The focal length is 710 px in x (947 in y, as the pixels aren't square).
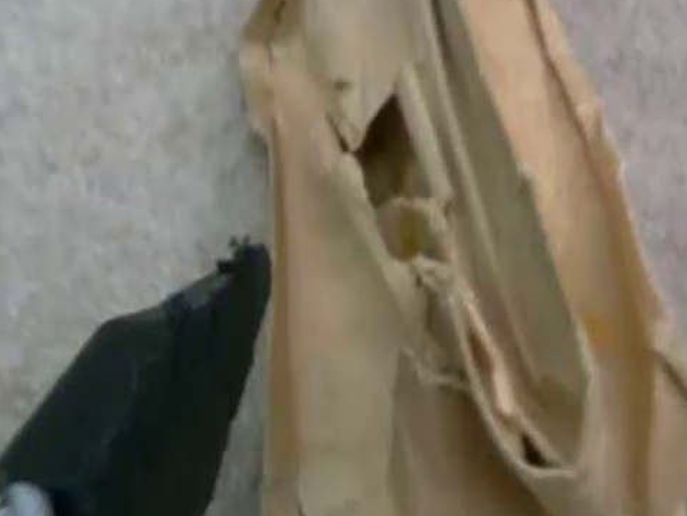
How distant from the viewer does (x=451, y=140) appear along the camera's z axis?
14.5 centimetres

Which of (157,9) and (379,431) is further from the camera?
(157,9)

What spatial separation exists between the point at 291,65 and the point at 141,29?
6.5 cm

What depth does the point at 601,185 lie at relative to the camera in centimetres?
15.4

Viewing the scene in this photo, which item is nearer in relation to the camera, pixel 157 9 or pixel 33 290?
pixel 33 290

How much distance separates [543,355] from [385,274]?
0.035 meters

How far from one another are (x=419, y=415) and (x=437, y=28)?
0.201ft

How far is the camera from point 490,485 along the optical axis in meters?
0.141

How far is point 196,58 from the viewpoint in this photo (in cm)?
22.0

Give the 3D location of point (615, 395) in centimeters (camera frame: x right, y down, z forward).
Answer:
(5.8, 2.2, 14.2)

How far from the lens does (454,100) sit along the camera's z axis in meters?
0.148

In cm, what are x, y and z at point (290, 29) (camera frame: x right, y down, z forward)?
(-1.2, -4.3, 18.4)

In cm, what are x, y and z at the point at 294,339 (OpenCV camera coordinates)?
(-1.0, 1.3, 15.7)

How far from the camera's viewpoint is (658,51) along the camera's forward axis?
23.3cm

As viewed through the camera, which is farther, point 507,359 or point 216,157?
point 216,157

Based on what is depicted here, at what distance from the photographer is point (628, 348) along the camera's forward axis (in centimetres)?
14.3

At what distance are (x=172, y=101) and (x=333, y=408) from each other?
9.5 cm

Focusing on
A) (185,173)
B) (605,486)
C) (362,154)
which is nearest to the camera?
(605,486)

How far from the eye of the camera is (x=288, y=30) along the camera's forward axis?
7.24 inches

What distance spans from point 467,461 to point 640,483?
37 mm

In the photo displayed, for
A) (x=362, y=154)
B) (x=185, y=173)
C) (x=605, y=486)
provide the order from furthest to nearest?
(x=185, y=173) → (x=362, y=154) → (x=605, y=486)

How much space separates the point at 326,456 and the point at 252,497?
0.100ft

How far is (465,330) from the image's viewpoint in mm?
136
